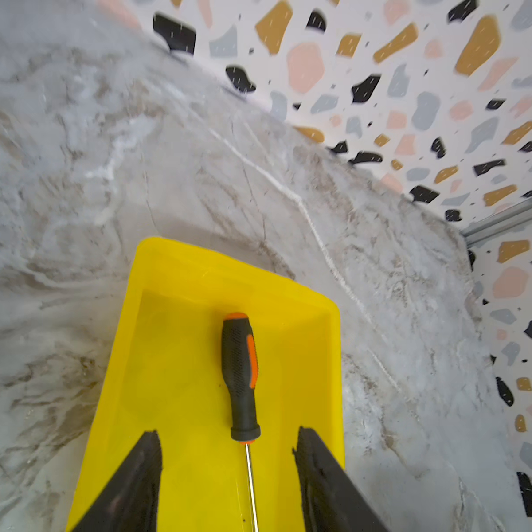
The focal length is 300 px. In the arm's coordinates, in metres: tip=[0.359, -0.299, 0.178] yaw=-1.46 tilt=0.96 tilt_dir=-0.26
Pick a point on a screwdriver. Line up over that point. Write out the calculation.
Screwdriver: pixel (239, 377)
Going straight down, the gripper lands at: (128, 432)
Offset right in the image ≈ 0.079 m
Offset up in the image ≈ 0.038 m
Image right, in the arm's axes = (cos(yaw), sin(yaw)) = (cos(-1.46), sin(-1.46)) = (0.111, -0.994)
Image up, in the arm's axes = (-sin(yaw), cos(yaw)) = (0.994, 0.111)
Move = offset right × image right + offset up × image up = 0.079 × (0.111, -0.994) + 0.038 × (0.994, 0.111) = (0.047, -0.074) m
Goal = tip + move = (0.359, -0.299) + (0.047, -0.074) = (0.406, -0.373) m
Distance to move = √(0.047² + (-0.074)²) = 0.088 m
Lined up before moving (within 0.02 m)? 0.088 ≥ 0.02, so no
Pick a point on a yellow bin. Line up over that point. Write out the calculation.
Yellow bin: pixel (179, 263)
Going straight down, the gripper lands at: (128, 432)
Offset right in the image ≈ 0.012 m
Offset up in the image ≈ 0.109 m
Image right, in the arm's axes = (cos(yaw), sin(yaw)) = (cos(-1.46), sin(-1.46)) = (0.111, -0.994)
Image up, in the arm's axes = (-sin(yaw), cos(yaw)) = (0.994, 0.111)
Move = offset right × image right + offset up × image up = 0.012 × (0.111, -0.994) + 0.109 × (0.994, 0.111) = (0.110, 0.000) m
Goal = tip + move = (0.359, -0.299) + (0.110, 0.000) = (0.469, -0.299) m
Distance to move = √(0.110² + 0.000²) = 0.110 m
Lined up before moving (within 0.02 m)? 0.110 ≥ 0.02, so no
